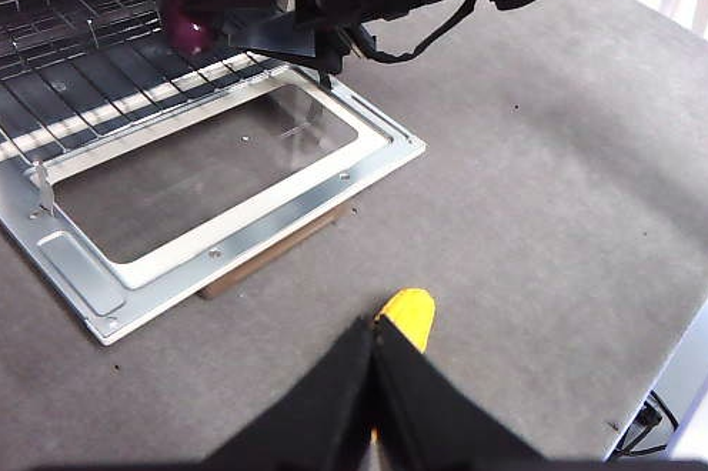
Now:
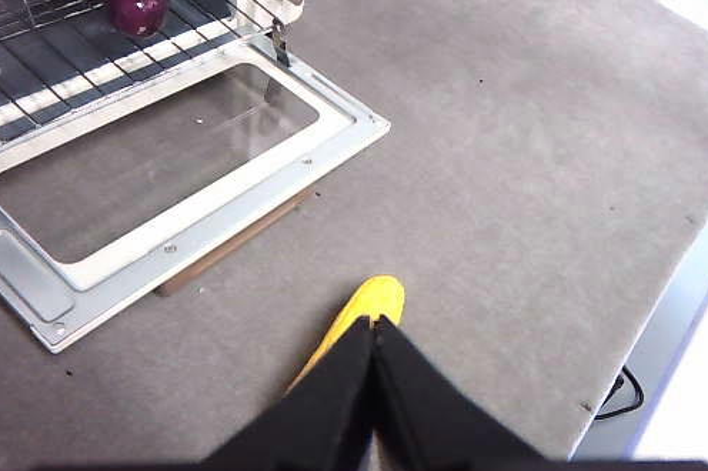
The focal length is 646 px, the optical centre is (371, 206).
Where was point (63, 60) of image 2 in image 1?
[124, 78]
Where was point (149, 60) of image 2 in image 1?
[202, 80]
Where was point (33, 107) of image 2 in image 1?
[96, 120]
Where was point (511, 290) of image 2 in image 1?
[541, 309]
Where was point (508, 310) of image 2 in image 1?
[537, 328]
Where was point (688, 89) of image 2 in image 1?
out of view
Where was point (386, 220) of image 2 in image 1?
[419, 237]
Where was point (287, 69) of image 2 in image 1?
[329, 91]
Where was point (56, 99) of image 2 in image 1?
[117, 113]
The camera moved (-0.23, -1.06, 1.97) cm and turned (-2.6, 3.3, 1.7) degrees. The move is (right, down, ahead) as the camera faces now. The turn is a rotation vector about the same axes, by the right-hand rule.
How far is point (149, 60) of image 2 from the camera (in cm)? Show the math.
Match in image 1: (202, 80)
Lens distortion: small
Without the rotation = (202, 80) rotated by (2.6, -3.3, -1.7) degrees = (155, 53)
Shift in y = 53 - 60 = -7 px, too small to triangulate
Estimated depth ≈ 49.7 cm
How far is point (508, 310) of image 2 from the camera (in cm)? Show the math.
Match in image 1: (537, 328)
Lens distortion: small
Without the rotation = (537, 328) rotated by (2.6, -3.3, -1.7) degrees = (500, 292)
Shift in y = 292 - 310 = -18 px
Pixels from centre = 292 - 206 = 86 px
Depth = (focal length × move down - pixels from centre × move ahead) / shift = (646 × (-1.06) - 86 × 1.97) / (-18) = (-684.76 - 169.42) / (-18) = -854.18 / (-18) = 47.5 cm
